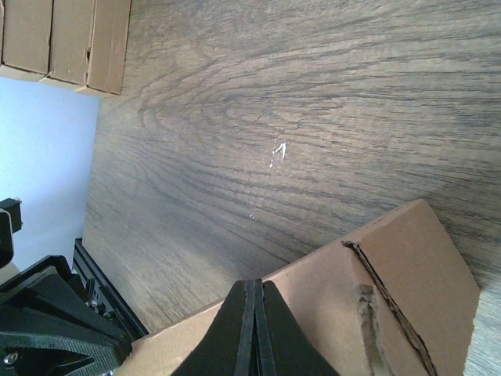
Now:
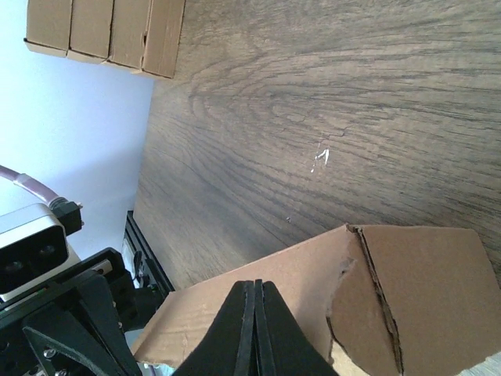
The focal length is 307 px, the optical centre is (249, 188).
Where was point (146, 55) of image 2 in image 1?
[91, 71]
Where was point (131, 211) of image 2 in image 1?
[80, 239]
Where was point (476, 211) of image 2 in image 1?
[423, 179]
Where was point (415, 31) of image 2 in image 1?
[352, 29]
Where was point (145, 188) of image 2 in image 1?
[95, 211]
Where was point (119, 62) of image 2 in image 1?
[60, 78]
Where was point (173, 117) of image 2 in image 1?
[122, 133]
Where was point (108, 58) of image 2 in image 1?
[48, 74]
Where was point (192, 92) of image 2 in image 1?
[142, 106]
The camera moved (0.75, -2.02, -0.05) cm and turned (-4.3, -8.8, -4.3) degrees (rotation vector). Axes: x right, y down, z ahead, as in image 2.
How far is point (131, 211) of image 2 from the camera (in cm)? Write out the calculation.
Same point in image 1: (80, 239)
Lens distortion: small
Without the rotation = (80, 239) rotated by (4.3, 8.8, 4.3) degrees = (136, 203)
Shift in y = 203 - 211 = -8 px, too small to triangulate
Estimated depth ≈ 73.9 cm
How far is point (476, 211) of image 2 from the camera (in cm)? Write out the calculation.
Same point in image 1: (423, 179)
Lens distortion: small
Without the rotation = (423, 179) rotated by (4.3, 8.8, 4.3) degrees = (494, 170)
Shift in y = 170 - 211 = -41 px
Pixels from centre = 170 - 188 = -18 px
Depth = (focal length · move down - pixels from centre · move ahead) / shift = (307 · (-2.02) - (-18) · (-0.05)) / (-41) = (-620.14 - 0.9) / (-41) = -621.04 / (-41) = 15.1 cm
